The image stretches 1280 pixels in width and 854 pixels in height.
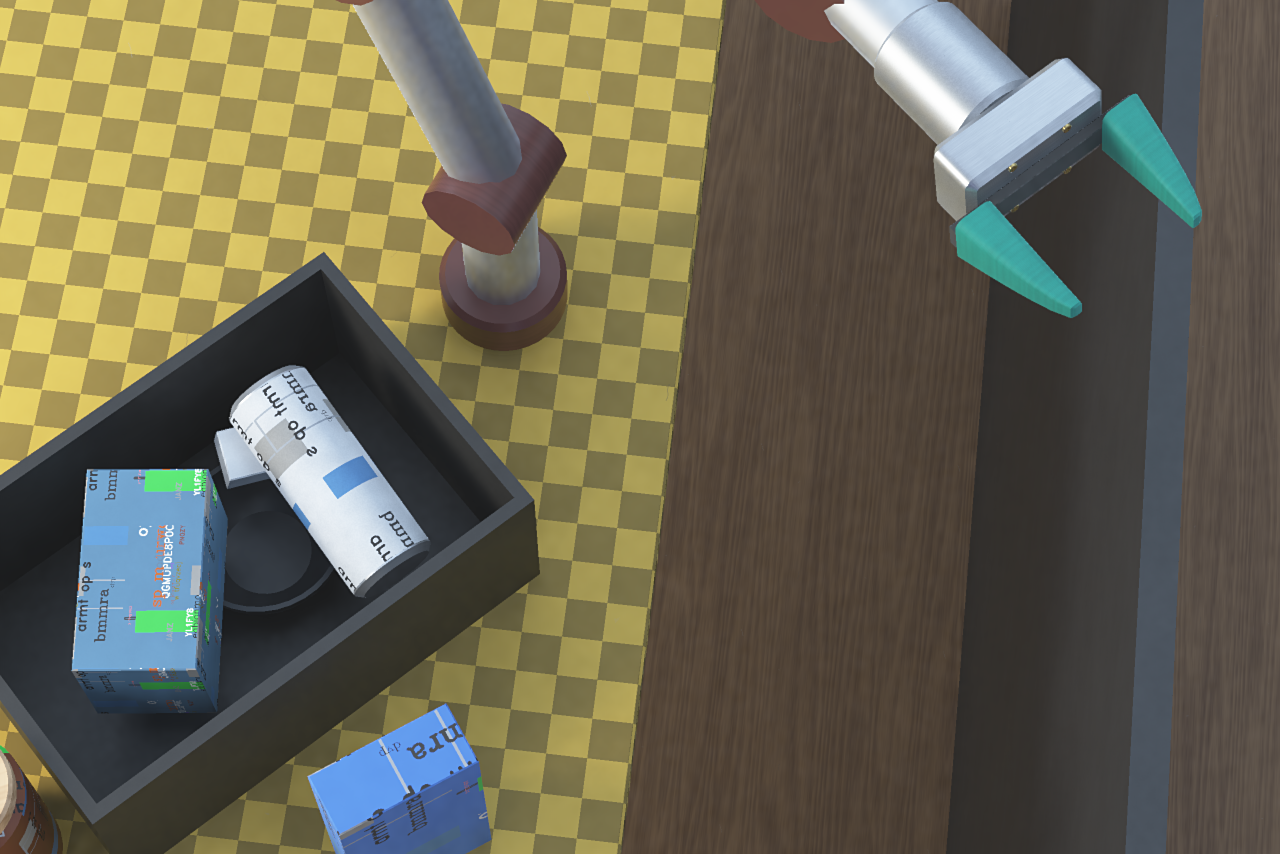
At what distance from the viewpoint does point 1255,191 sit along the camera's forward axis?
272.0 cm

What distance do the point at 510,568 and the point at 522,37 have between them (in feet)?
1.277

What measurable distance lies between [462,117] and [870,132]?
1250 millimetres

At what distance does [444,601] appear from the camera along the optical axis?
5.292 feet

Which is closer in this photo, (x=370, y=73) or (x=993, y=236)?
(x=993, y=236)

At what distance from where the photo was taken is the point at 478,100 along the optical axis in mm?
1541

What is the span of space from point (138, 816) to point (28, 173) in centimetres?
46.8

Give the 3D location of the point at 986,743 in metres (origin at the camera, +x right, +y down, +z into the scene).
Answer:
(0.271, 0.247, 2.198)

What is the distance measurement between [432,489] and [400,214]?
19.2cm

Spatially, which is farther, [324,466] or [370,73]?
[370,73]

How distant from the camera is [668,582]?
8.388 feet

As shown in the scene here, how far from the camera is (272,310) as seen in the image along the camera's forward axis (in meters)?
1.638

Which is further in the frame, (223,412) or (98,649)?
(223,412)

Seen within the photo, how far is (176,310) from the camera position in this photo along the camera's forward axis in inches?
69.31

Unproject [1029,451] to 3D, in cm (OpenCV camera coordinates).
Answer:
(29.3, 1.8, 211.3)

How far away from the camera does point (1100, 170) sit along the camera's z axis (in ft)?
6.059

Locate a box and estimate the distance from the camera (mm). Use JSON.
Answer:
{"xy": [150, 591], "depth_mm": 1558}

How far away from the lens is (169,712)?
63.48 inches
